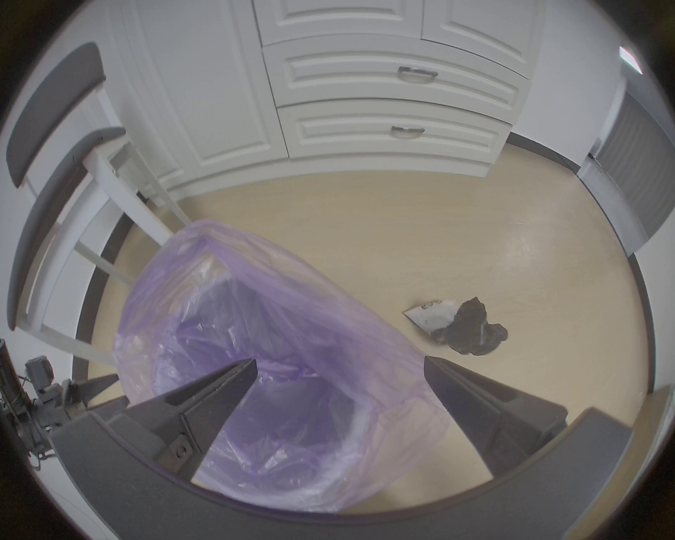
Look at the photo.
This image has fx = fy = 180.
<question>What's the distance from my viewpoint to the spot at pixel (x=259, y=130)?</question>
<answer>~46.4 cm.</answer>
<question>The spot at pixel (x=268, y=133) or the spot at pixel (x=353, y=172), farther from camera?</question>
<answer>The spot at pixel (x=353, y=172).</answer>
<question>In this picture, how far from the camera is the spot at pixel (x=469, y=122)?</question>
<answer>~40.5 cm.</answer>
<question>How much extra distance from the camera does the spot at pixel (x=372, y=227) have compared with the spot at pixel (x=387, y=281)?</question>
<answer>~7.9 cm.</answer>
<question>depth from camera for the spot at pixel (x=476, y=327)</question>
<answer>~21.2 cm.</answer>
